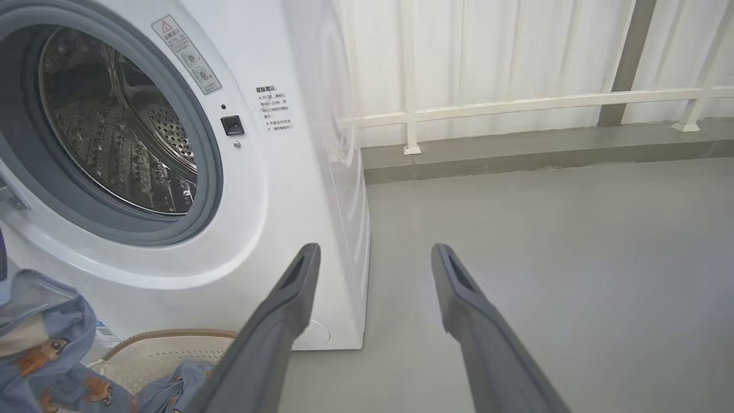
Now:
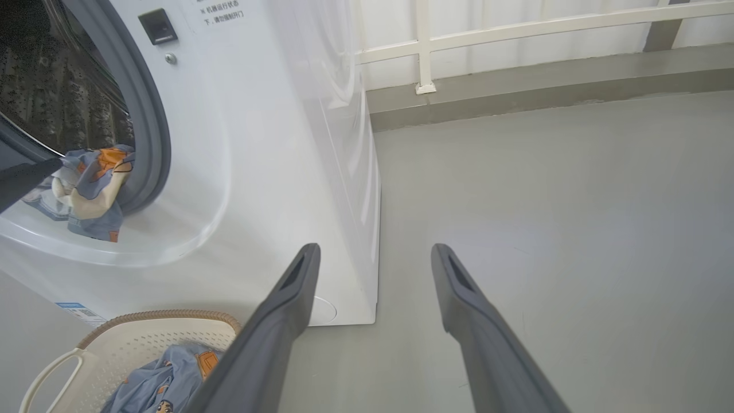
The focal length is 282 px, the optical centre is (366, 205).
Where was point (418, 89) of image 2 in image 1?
[406, 151]
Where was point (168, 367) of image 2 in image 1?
[179, 381]
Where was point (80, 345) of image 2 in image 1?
[104, 357]
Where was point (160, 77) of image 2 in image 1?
[226, 155]
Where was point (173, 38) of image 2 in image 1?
[241, 132]
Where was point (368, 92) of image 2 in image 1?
[362, 149]
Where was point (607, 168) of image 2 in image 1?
[561, 225]
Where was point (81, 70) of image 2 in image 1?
[130, 125]
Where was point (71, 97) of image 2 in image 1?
[120, 147]
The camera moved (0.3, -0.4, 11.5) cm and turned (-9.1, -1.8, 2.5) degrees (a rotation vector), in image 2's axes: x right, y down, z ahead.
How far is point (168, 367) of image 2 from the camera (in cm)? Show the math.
Same point in image 1: (179, 381)
Lens distortion: small
Without the rotation = (179, 381) rotated by (9.1, 1.8, -2.5) degrees = (212, 328)
Parallax in x = 212 − 168 = 44 px
Pixels from centre = 212 − 366 = -154 px
Depth = (focal length × move right − pixels from centre × move ahead) ÷ parallax = (282 × 0.3 − (-154) × 11.5) ÷ 44 = (84.6 − (-1771)) ÷ 44 = 1855.6 ÷ 44 = 42.2 cm
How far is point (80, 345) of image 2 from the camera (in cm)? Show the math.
Same point in image 1: (104, 357)
Lens distortion: too large to triangulate
Depth by eye ≈ 39.1 cm
